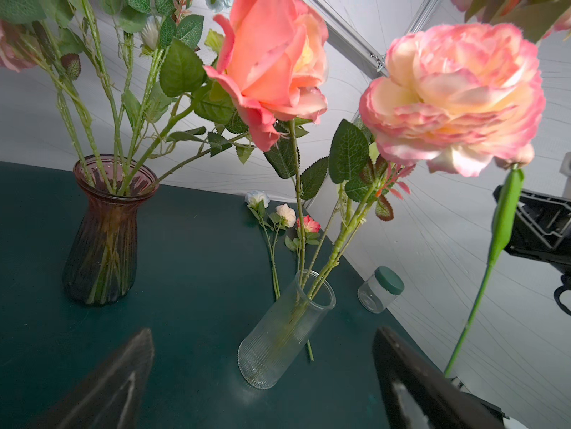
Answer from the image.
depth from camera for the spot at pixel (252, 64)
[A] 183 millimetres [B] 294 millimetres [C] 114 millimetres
[C] 114 millimetres
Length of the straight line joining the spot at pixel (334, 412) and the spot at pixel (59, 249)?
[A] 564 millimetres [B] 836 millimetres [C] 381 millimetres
[A] 564 millimetres
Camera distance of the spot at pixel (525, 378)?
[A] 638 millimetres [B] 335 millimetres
[A] 638 millimetres
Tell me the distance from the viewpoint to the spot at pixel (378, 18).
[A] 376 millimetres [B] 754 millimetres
[B] 754 millimetres
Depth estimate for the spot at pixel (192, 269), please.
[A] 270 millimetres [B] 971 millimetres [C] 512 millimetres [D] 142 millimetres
[C] 512 millimetres
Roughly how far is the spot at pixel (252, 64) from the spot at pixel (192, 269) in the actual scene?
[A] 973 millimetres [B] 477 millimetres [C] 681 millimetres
[B] 477 millimetres
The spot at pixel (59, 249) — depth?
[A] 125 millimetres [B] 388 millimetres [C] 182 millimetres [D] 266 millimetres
[B] 388 millimetres
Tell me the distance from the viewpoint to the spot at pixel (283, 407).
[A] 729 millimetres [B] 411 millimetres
[B] 411 millimetres
